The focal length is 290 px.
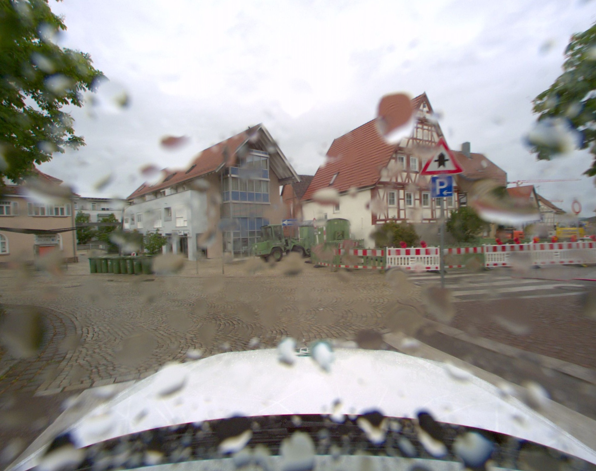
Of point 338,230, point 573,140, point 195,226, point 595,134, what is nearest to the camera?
point 595,134

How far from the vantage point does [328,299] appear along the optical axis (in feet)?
25.2

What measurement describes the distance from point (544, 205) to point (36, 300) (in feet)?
269

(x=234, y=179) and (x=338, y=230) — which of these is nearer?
(x=338, y=230)

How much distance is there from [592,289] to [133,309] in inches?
468

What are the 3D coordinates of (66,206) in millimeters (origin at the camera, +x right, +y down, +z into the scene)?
(-24970, -3078, 31836)

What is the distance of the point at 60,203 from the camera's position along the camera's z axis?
31.6 meters

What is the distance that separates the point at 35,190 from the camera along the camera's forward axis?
3042cm

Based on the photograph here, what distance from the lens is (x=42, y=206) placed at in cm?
3053

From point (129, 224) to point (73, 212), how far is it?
1681 centimetres

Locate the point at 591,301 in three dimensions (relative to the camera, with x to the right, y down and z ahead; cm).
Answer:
(613, 136, 592)

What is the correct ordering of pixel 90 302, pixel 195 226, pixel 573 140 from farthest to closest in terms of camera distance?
1. pixel 195 226
2. pixel 90 302
3. pixel 573 140

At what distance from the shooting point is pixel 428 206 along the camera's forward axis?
75.3ft

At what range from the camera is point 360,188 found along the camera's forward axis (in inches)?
850

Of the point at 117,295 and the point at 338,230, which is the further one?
the point at 338,230

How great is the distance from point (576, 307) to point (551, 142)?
3178mm

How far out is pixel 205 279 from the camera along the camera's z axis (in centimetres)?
1338

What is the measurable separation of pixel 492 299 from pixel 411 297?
1.76m

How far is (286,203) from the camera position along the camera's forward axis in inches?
2047

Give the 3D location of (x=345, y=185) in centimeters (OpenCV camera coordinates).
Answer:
(405, -415, 2432)

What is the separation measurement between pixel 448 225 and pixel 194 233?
78.7ft

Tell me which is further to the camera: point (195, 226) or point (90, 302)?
point (195, 226)

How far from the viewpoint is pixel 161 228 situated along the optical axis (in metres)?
37.1
